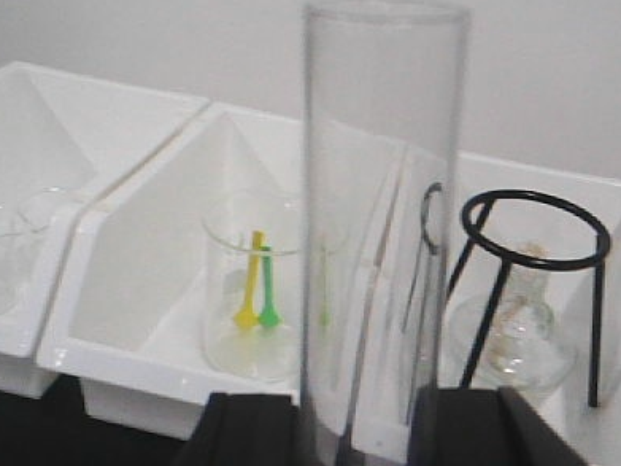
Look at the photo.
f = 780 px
- What's the depth of the tube @ (x=378, y=309) in this frame?
- The tube @ (x=378, y=309) lies at roughly 102 millimetres from the camera.
- I want the one farther from the camera, the point at (x=469, y=107) or the point at (x=393, y=83).
- Of the point at (x=469, y=107) and the point at (x=393, y=83), the more remote from the camera is the point at (x=469, y=107).
- For this image, determine the depth of the point at (x=537, y=37).
- In this image, the depth of the point at (x=537, y=37) is roughly 546 millimetres.
